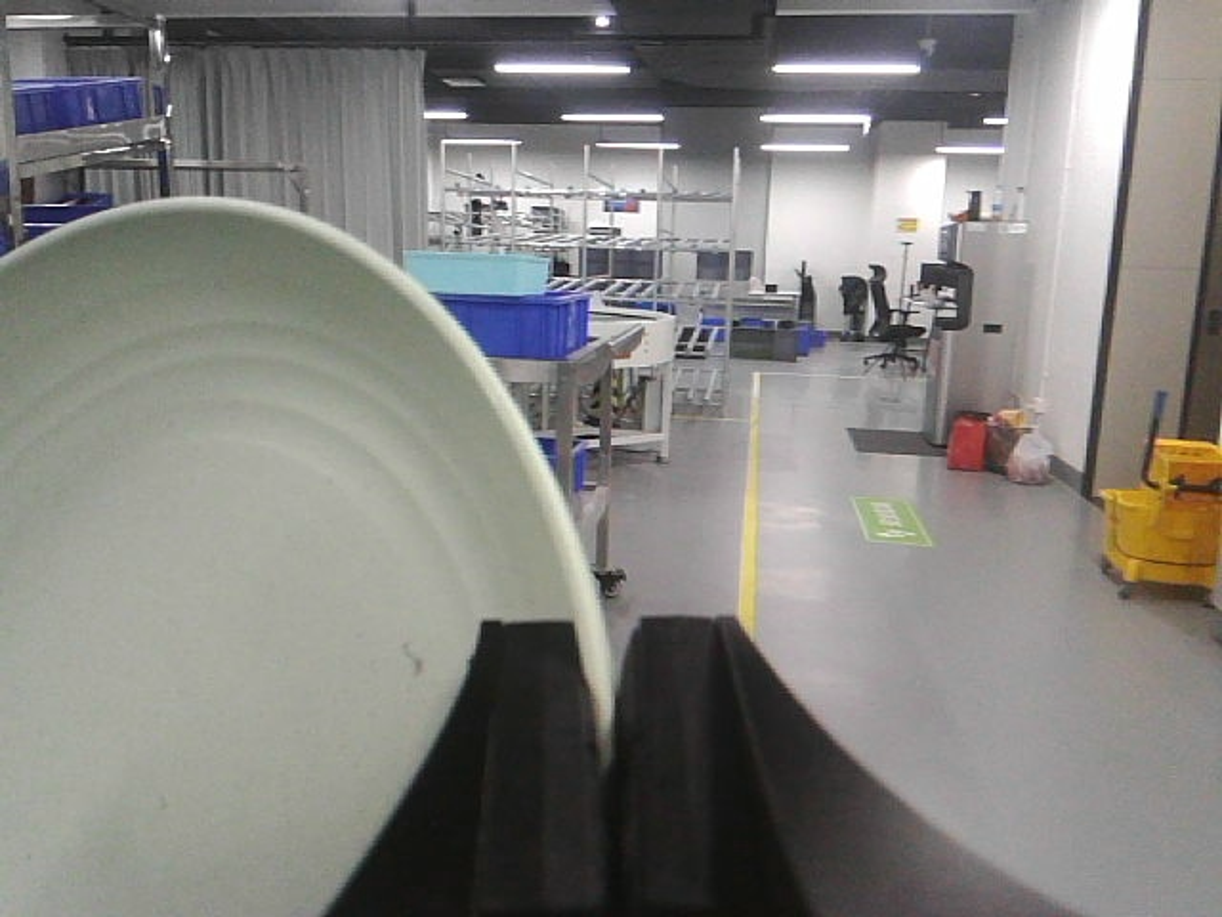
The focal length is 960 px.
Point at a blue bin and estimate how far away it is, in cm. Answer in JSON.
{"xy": [545, 325], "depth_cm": 216.8}
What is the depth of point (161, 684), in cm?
17.4
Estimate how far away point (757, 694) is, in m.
0.10
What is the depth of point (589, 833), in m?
0.08
